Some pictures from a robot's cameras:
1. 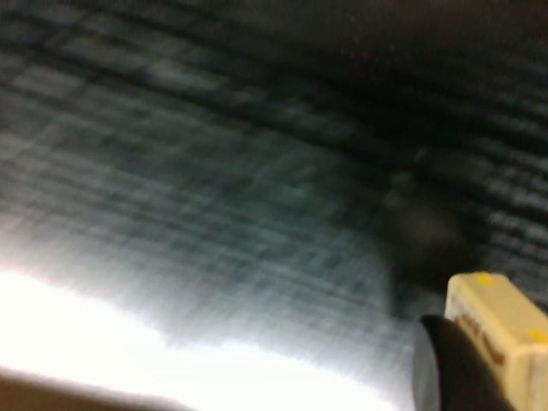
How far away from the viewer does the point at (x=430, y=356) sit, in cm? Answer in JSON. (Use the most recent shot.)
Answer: {"result_cm": 9.9}
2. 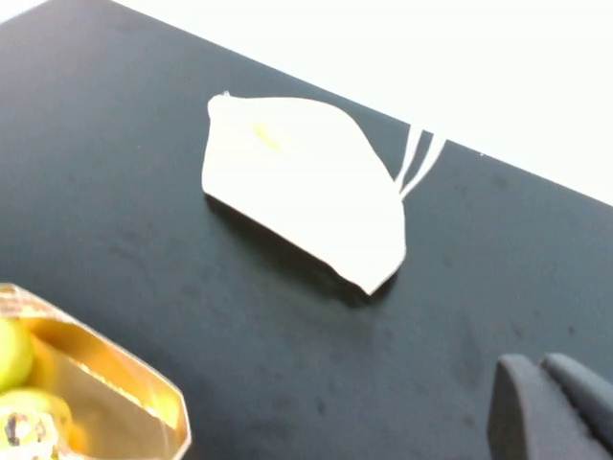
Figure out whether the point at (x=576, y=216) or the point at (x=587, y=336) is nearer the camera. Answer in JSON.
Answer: {"result": "point at (x=587, y=336)"}
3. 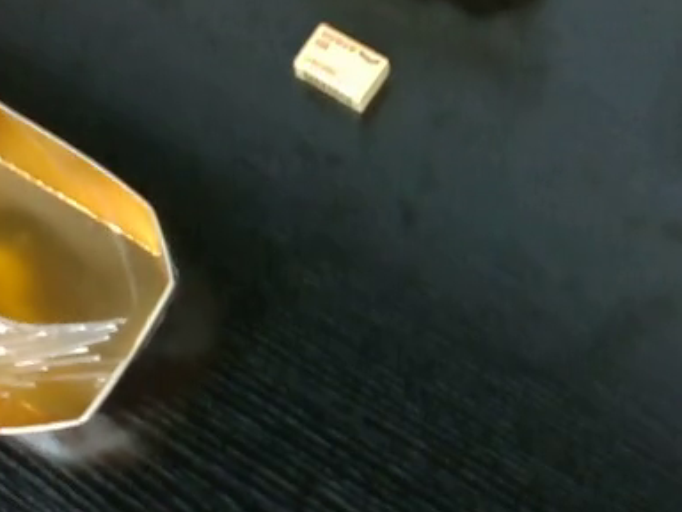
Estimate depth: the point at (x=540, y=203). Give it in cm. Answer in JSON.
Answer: {"result_cm": 40.5}
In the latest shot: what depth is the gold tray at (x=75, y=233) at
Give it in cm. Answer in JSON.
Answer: {"result_cm": 40.4}
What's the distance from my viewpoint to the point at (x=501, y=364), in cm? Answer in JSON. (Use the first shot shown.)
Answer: {"result_cm": 9.6}
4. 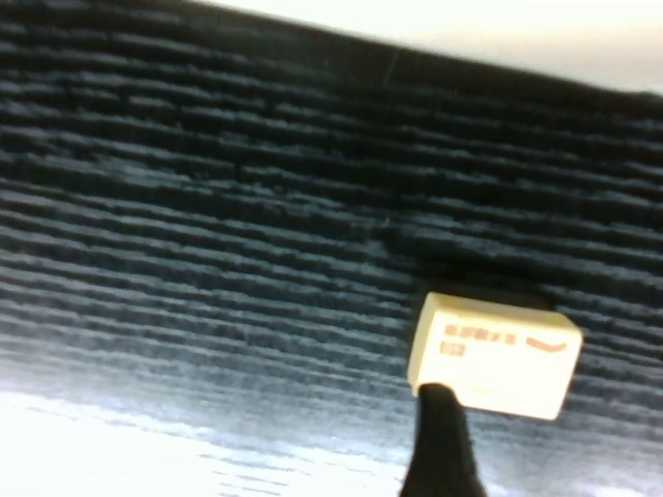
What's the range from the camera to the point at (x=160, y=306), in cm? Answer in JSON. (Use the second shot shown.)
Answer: {"result_cm": 40.8}
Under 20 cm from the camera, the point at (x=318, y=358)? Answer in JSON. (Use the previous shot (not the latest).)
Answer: {"result": false}
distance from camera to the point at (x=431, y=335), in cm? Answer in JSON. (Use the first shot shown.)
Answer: {"result_cm": 10.3}
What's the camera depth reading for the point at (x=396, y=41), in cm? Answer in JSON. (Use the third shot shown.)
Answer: {"result_cm": 42.5}
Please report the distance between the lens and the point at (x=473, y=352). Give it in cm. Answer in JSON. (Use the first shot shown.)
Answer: {"result_cm": 9.6}
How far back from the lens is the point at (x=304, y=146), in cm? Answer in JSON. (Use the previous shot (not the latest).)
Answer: {"result_cm": 41.3}
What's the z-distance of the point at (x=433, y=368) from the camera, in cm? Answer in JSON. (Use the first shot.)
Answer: {"result_cm": 9.4}
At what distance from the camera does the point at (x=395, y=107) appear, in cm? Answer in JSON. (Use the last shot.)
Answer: {"result_cm": 12.0}
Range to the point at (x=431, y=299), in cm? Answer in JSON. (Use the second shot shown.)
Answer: {"result_cm": 44.0}
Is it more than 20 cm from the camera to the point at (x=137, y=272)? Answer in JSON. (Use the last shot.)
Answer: {"result": false}
